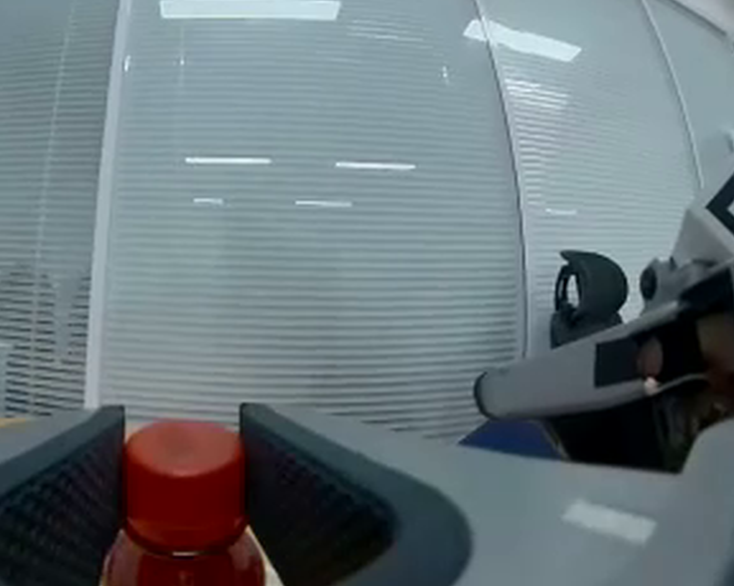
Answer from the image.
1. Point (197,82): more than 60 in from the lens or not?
no
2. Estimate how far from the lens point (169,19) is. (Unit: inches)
It's roughly 31.0 in from the lens.
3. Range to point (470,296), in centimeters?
Maybe 109.4 cm.
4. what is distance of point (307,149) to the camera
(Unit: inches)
Around 36.6 in.
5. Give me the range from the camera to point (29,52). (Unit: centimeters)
Its depth is about 62.8 cm.
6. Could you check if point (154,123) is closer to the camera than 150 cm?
yes
